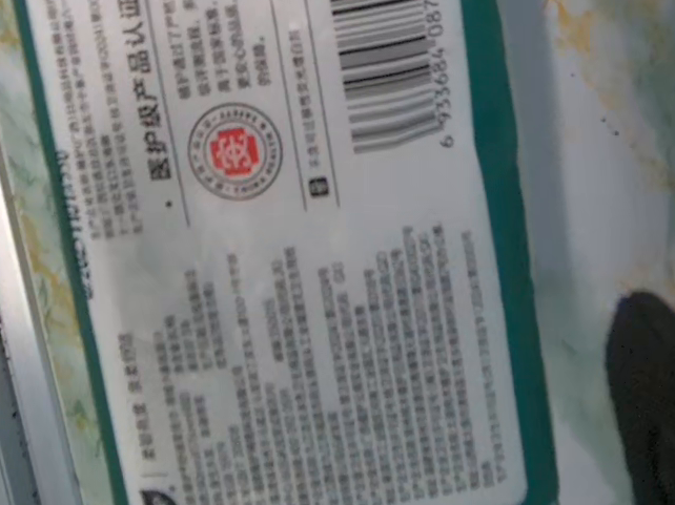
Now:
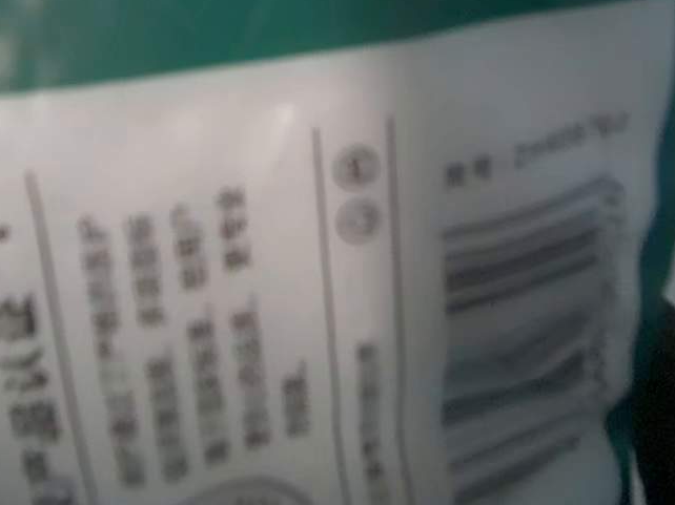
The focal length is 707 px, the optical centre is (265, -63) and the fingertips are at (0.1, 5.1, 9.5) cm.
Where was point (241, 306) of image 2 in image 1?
[229, 3]
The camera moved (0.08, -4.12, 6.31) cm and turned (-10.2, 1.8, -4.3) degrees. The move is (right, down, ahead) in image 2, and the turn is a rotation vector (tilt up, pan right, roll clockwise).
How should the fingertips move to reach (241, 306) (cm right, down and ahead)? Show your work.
Same point in image 1: (229, 3)
Lens distortion: small
With the camera's turn undone = (229, 3) rotated by (10.2, -1.8, 4.3) degrees = (207, -127)
Parallax in y = -127 − 306 = -433 px
Pixels from centre = -127 − (-63) = -64 px
Depth = (focal length × move down − pixels from centre × move ahead) / parallax = (707 × (-4.12) − (-64) × 6.31) / (-433) = (-2912.84 − (-403.84)) / (-433) = -2509 / (-433) = 5.8 cm
Right of the camera ≈ -0.2 cm
Down from the camera ≈ 2.8 cm
From the fingertips = (right, down, depth) − fingertips = (-0.2, 2.8, 5.8) − (0.1, 5.1, 9.5) = (-0.3, -2.3, -3.7) cm
If I closed now, would that point be between the fingertips? no
